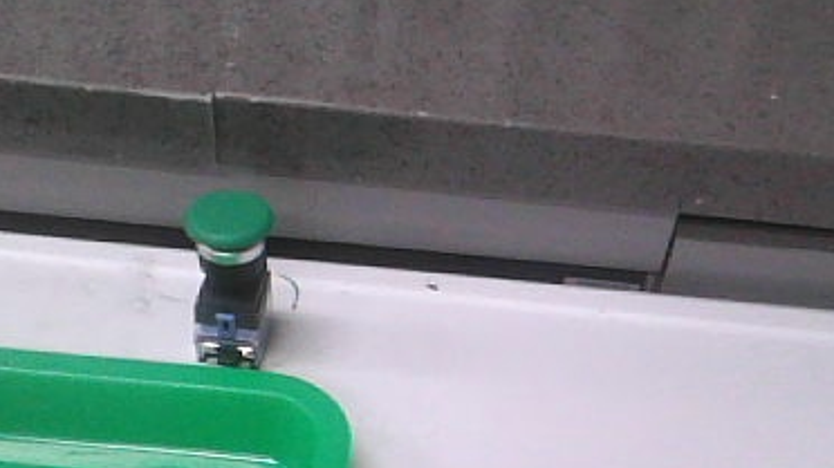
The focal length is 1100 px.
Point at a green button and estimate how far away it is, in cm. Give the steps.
Position in the image: (229, 220)
Opposite edges: (184, 221), (274, 221)
Size in pixels = 274 - 184 = 90 px
Real size ≈ 3.8 cm
Depth = focal length × real size / size in pixels = 1100 × 3.8 / 90 = 46.4 cm
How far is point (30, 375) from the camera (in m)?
0.453
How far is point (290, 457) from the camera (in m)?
0.456
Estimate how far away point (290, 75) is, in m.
0.524
